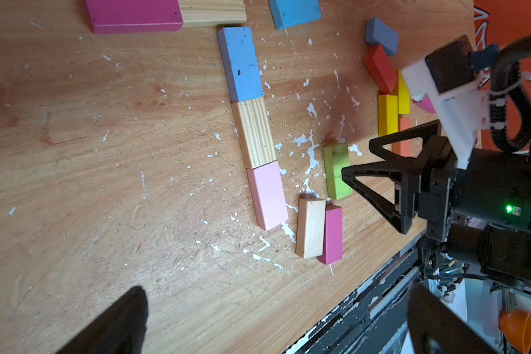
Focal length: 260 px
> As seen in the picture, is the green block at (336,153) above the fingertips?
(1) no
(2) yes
2
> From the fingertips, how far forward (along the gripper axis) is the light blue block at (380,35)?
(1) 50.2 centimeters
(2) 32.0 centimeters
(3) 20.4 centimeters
2
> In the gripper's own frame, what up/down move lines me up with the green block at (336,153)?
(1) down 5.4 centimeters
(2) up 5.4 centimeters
1
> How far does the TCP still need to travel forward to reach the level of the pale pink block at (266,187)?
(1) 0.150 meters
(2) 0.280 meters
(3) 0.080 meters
1
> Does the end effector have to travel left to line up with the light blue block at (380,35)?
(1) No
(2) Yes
1
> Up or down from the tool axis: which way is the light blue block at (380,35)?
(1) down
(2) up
2
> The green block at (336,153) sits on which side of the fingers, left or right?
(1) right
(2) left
1
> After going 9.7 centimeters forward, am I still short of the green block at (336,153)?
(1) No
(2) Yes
2
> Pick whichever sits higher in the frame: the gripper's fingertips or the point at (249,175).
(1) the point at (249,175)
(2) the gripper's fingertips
1
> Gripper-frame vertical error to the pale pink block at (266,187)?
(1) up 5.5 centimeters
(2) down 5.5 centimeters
2
